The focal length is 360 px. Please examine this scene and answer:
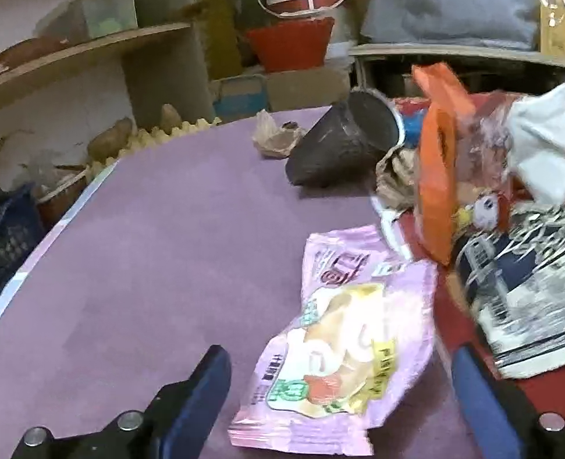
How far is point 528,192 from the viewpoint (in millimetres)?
221

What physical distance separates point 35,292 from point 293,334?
258mm

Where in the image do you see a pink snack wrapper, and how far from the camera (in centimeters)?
(340, 348), 12.6 centimeters

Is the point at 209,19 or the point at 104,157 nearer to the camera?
the point at 104,157

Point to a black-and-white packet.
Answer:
(555, 295)

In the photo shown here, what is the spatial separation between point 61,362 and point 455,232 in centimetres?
24.4

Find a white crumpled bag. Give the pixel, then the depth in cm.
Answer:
(549, 138), 20.1 cm

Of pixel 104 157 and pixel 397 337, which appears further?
pixel 104 157

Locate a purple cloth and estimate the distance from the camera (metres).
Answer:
[136, 295], 0.224 metres

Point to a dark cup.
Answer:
(345, 138)

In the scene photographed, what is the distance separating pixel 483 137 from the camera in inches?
6.01

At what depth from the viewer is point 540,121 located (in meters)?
0.211

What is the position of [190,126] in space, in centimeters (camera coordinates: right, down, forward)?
(-22.8, -25.0, 83.5)

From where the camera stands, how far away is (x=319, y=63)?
2.771 ft

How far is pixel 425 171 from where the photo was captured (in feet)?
0.528

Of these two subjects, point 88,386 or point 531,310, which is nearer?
point 531,310

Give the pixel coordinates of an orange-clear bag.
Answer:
[439,162]

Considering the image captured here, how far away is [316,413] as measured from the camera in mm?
103

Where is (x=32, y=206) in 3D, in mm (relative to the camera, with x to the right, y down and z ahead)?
(-388, -42, 454)

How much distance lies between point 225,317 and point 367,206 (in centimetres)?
13.2

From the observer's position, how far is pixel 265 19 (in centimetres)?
99.7

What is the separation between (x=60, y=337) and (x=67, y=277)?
7.9cm

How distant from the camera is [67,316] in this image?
222 mm
